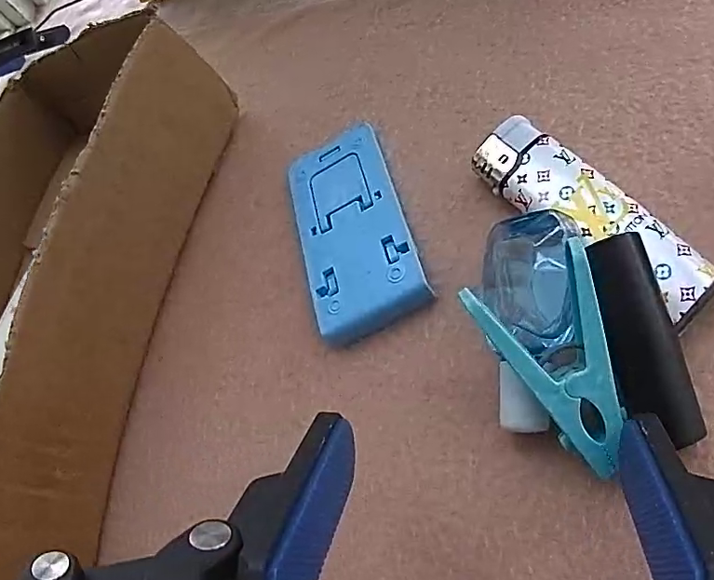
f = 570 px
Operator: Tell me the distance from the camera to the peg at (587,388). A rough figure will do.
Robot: 0.12 meters
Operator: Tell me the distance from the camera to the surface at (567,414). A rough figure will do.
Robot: 0.12 meters
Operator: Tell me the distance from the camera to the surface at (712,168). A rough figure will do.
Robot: 0.14 meters
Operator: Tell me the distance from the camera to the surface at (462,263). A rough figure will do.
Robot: 0.17 meters
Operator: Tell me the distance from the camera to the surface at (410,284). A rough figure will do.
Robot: 0.16 meters
